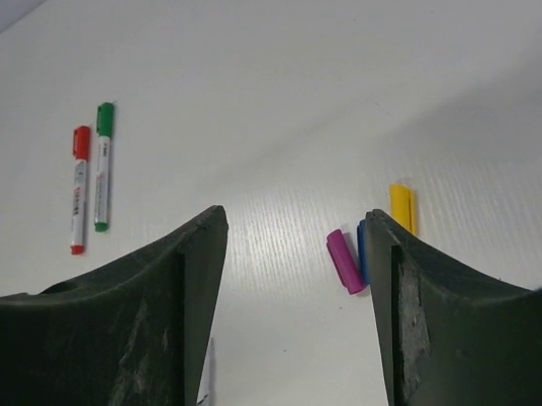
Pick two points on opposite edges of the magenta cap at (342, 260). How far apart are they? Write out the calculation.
Real size: about 4.1 cm
Edges: (331, 232), (356, 292)
Apparent size = sqrt((356 - 331)^2 + (292 - 232)^2) = 65 px
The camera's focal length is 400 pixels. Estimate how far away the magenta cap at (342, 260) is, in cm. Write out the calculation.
Distance from the camera = focal length * real size / apparent size = 400 * 4.1 / 65 = 25.2 cm
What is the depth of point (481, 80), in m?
0.262
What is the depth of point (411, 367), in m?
0.082
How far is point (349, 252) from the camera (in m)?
0.263
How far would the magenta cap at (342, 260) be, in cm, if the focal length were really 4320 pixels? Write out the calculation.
Distance from the camera = focal length * real size / apparent size = 4320 * 4.1 / 65 = 272.5 cm
